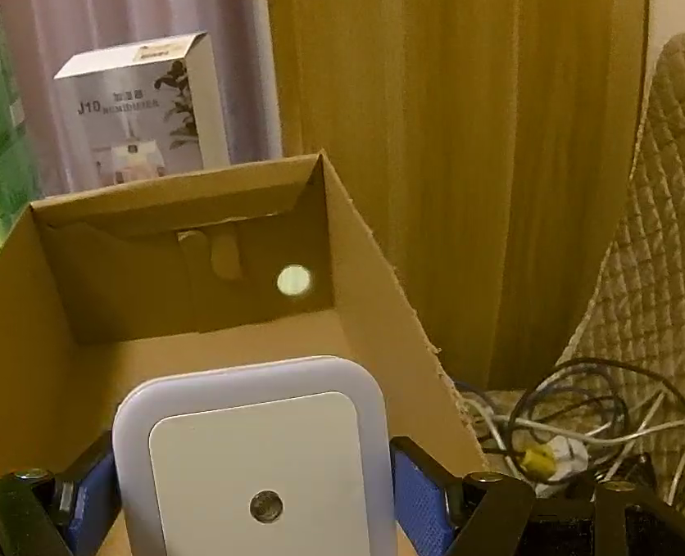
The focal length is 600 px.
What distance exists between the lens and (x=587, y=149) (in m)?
0.800

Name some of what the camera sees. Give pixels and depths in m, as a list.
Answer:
- square white night light (256,492): 0.114 m

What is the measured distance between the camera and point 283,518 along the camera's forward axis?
0.375 ft

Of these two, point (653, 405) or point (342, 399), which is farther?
point (653, 405)

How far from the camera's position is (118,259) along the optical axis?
420 mm

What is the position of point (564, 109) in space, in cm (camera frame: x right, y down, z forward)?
(30.1, -22.4, 76.5)

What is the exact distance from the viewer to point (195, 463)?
11.3cm

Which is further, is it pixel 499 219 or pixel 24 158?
pixel 499 219

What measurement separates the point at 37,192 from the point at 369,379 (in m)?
0.562

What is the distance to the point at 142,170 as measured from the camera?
573 millimetres

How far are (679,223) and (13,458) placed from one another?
0.680 m

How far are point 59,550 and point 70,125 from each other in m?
0.562

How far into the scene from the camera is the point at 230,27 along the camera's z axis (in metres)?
1.400

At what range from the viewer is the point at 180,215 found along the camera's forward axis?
41.2cm

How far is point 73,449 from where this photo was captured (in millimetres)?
362

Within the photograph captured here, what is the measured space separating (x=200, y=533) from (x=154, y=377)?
0.333m

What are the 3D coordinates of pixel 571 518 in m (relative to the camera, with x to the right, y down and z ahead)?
(0.037, 0.037, 0.087)

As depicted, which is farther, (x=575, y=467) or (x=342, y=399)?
(x=575, y=467)
